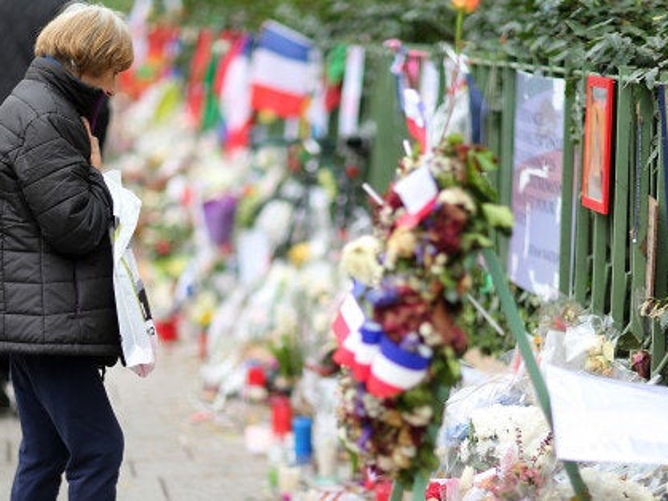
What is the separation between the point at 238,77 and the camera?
18.1 meters

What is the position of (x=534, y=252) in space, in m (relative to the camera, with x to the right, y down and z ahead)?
(0.74, 0.01, 10.22)

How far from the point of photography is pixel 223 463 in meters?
11.5

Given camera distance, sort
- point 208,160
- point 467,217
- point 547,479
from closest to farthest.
point 467,217 → point 547,479 → point 208,160

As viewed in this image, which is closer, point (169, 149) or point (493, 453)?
point (493, 453)

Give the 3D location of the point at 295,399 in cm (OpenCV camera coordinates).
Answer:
(-17, 67, 1245)

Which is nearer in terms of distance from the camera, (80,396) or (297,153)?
(80,396)

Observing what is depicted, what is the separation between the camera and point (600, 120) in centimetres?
876

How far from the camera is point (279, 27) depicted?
1604 cm

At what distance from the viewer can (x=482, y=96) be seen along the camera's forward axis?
11.2m

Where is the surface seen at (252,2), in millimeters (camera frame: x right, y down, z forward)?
(-629, -1919, 21570)

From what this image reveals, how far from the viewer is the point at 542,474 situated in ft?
24.0

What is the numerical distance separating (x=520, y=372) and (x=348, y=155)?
6.20m

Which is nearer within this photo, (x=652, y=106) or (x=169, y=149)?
(x=652, y=106)

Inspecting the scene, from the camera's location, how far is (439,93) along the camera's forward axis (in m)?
12.4

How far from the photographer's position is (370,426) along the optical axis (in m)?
6.20

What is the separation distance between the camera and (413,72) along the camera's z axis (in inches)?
506

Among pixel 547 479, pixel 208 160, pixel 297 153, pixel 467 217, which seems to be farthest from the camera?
pixel 208 160

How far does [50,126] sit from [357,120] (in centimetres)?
774

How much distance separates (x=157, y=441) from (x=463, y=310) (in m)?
6.10

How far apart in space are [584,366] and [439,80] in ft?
15.1

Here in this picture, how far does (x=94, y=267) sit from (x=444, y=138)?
1.82 meters

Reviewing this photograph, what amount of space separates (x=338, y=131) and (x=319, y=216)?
1990 millimetres
